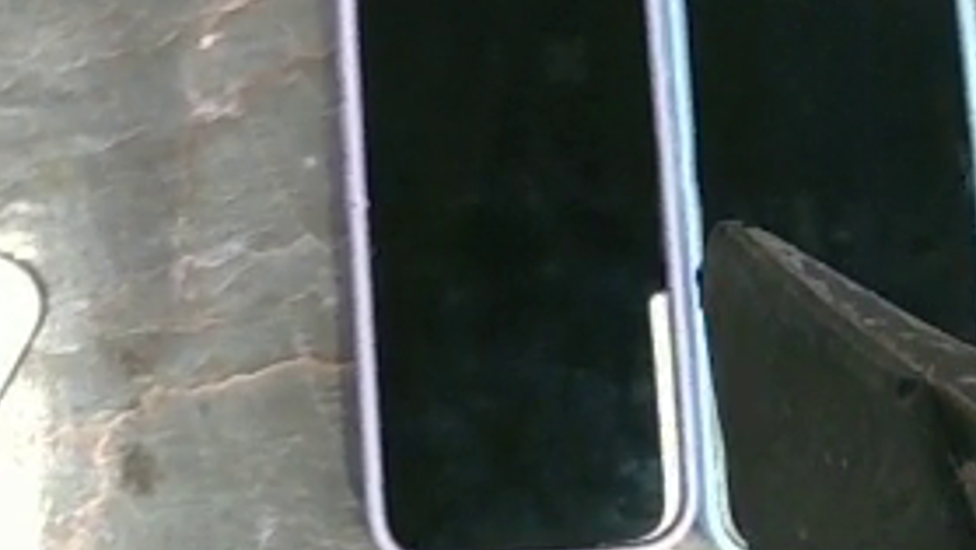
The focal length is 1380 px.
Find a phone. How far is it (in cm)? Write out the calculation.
Location: (526, 443)
Edges: (352, 245), (674, 228)
Apparent size = √((674 − 352)² + (245 − 228)²) = 322 px
Real size ≈ 7.4 cm
Distance = focal length × real size / apparent size = 1380 × 7.4 / 322 = 31.7 cm
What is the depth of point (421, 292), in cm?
31.0
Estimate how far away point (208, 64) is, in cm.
32.2
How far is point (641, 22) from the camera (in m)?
0.321
